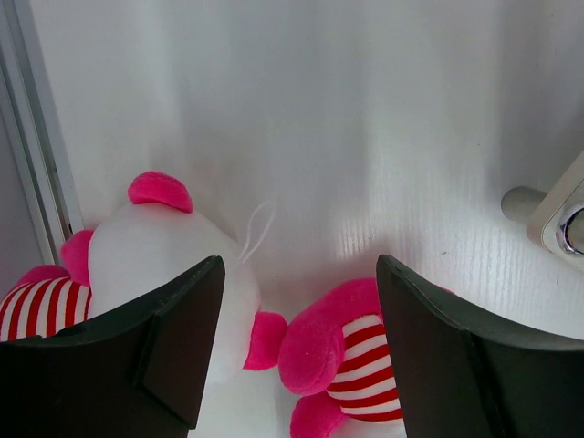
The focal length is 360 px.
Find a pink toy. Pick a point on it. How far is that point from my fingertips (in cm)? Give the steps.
Where the fingertips would meet: pixel (298, 265), depth ≈ 14.9 cm
Pink toy: pixel (333, 360), depth ≈ 20.5 cm
Forward = object depth − fingertip depth = 20.5 − 14.9 = 5.6 cm
Right of the fingertips ≈ 2.0 cm
Down from the fingertips ≈ 6.3 cm
Total distance = √(forward² + right² + down²) = √(5.6² + 2.0² + 6.3²) = 8.7 cm
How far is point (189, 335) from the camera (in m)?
0.105
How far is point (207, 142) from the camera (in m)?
0.248
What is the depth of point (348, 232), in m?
0.258
